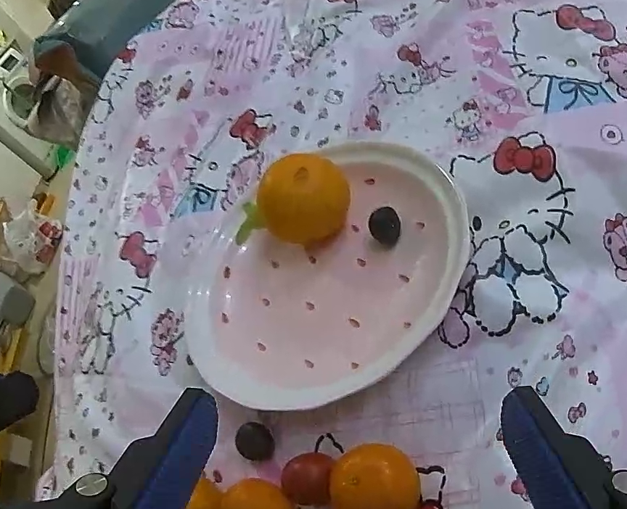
checking depth order, point (387, 336) or point (428, 135) nearer the camera?

point (387, 336)

Which lies at a shorter distance from the camera: point (216, 268) or point (392, 247)?

point (392, 247)

Is distance camera to point (156, 46) smaller than 30 centimetres? Write 1 for yes and 0 for no.

0

When you look at this photo, can you tell me which of the two, point (456, 109) or point (396, 486), is positioned farther away from the camera that took it?

point (456, 109)

how far between point (156, 46) and point (392, 247)
[centimetres] Round it. Don't use digits.

forty-six centimetres

